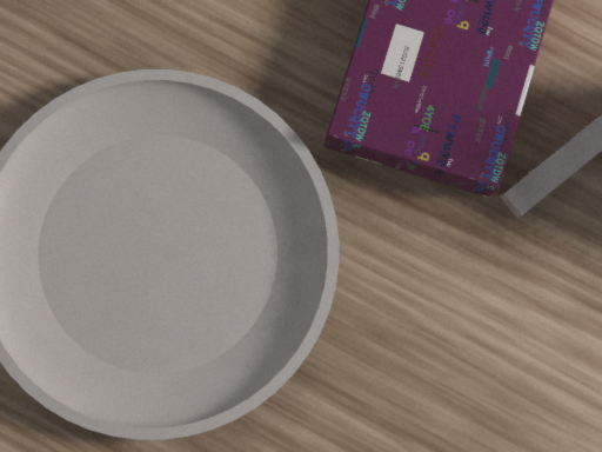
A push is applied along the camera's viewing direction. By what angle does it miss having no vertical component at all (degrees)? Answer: 84°.
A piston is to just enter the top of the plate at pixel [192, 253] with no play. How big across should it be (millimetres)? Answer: 146 mm.
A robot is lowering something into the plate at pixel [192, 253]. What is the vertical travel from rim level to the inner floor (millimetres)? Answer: 12 mm.
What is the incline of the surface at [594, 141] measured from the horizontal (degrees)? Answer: 0°.
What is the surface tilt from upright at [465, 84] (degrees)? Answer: 90°.
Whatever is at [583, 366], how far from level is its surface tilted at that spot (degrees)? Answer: 0°.
